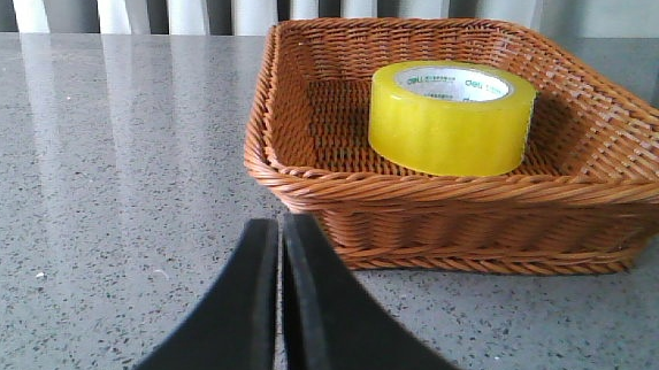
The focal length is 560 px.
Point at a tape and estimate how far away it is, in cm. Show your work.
Pixel: (445, 116)
Edges: (370, 109), (528, 127)
Apparent span = √((528 − 370)² + (127 − 109)²) = 159 px
Actual span ≈ 10.4 cm
Distance = focal length × actual span / apparent span = 560 × 10.4 / 159 = 36.6 cm
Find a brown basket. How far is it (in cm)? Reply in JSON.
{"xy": [575, 210], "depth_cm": 26.2}
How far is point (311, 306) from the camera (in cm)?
7.9
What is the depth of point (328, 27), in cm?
55.3
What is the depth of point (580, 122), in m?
0.390
